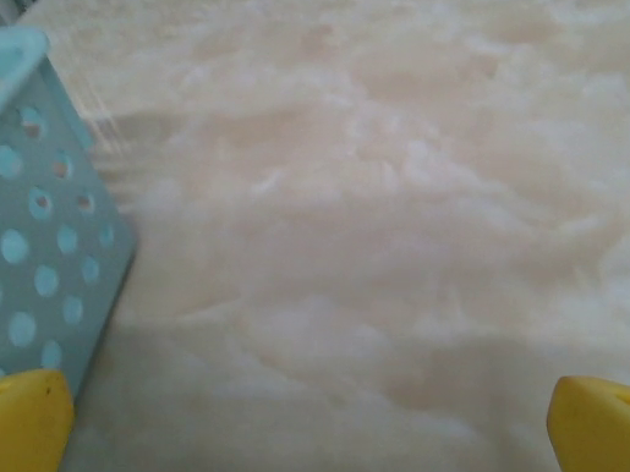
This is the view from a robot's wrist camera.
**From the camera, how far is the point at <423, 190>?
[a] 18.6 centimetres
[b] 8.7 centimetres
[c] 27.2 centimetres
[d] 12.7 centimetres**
[a] 18.6 centimetres

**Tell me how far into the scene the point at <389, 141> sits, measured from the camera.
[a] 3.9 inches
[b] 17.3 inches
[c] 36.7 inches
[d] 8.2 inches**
[d] 8.2 inches

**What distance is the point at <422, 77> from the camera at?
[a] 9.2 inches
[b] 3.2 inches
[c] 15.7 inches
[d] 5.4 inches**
[a] 9.2 inches

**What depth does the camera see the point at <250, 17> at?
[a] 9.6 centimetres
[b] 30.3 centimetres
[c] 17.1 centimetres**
[b] 30.3 centimetres

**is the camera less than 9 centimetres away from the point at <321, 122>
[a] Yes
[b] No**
[b] No

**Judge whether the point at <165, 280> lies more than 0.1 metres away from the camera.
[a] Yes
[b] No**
[a] Yes

